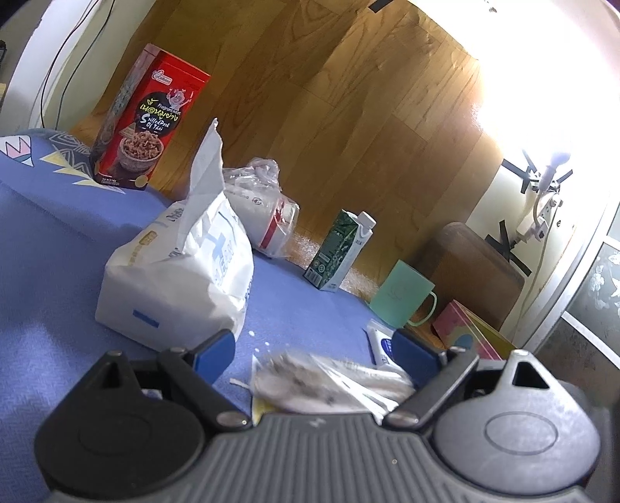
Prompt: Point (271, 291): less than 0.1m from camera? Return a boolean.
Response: false

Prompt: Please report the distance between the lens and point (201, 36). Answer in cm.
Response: 34cm

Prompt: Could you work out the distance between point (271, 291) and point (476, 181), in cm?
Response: 47cm

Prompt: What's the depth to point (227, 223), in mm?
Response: 193mm

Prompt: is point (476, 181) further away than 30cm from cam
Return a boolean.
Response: true

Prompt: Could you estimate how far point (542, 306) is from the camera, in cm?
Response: 64cm

